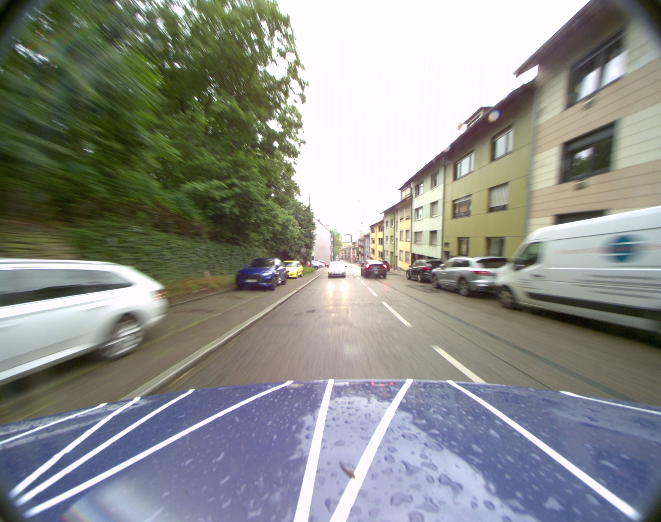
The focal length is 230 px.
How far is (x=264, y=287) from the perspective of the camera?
10922mm

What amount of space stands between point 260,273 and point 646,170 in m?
13.4

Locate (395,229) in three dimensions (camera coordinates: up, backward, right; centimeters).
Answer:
(531, -3621, 992)

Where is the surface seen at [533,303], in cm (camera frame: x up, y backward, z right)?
(-106, -611, 532)

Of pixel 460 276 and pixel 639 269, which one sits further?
pixel 460 276

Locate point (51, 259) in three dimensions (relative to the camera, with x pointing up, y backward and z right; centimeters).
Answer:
(9, -551, -666)

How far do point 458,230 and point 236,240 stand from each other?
15.8 meters

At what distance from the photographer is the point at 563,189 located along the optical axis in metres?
8.80

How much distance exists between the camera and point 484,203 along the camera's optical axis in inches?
541

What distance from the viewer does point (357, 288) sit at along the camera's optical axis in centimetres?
1342

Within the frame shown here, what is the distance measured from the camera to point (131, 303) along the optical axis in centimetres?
379

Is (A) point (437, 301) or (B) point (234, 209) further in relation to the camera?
(B) point (234, 209)

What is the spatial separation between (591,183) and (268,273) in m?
12.8

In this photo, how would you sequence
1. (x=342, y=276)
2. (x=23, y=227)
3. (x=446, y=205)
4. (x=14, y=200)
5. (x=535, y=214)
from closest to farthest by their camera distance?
(x=14, y=200) → (x=23, y=227) → (x=535, y=214) → (x=446, y=205) → (x=342, y=276)

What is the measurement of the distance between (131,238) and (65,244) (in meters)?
1.72

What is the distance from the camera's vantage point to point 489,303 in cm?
898

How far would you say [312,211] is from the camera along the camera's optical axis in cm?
2971

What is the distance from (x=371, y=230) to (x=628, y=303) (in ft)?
203

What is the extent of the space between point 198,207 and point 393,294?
32.7ft

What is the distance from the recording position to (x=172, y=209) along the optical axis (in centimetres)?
894

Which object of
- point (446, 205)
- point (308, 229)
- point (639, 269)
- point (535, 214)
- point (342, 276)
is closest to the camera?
point (639, 269)

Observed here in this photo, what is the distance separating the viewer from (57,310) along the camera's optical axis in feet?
9.16

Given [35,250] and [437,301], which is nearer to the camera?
[35,250]
